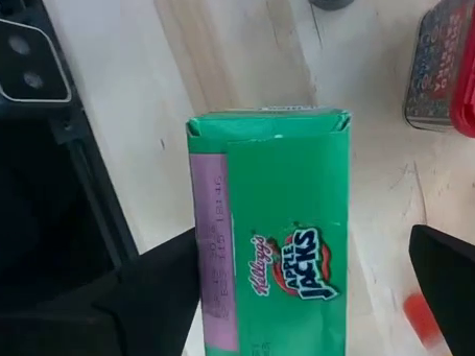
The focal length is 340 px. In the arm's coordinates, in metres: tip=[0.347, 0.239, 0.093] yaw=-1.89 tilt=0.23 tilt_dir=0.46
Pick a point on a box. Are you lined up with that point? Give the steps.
Box: pixel (270, 240)
Where the gripper would land: (317, 246)
Error right in the picture: about -0.010 m
Error up in the picture: about 0.010 m
Picture right, in the arm's axes = (cos(yaw), sin(yaw)) = (cos(-1.89), sin(-1.89)) = (-0.314, -0.949)
Picture up, in the arm's axes = (-sin(yaw), cos(yaw)) = (0.949, -0.314)
Move = error right * picture right + error up * picture up = -0.010 * (-0.314, -0.949) + 0.010 * (0.949, -0.314) = (0.013, 0.006) m
Target = tip + move = (0.347, 0.239) + (0.013, 0.006) = (0.360, 0.245) m
Length of the move = sqrt(0.013^2 + 0.006^2) = 0.014 m
Lined up (within 0.02 m)? 0.014 < 0.02, so yes
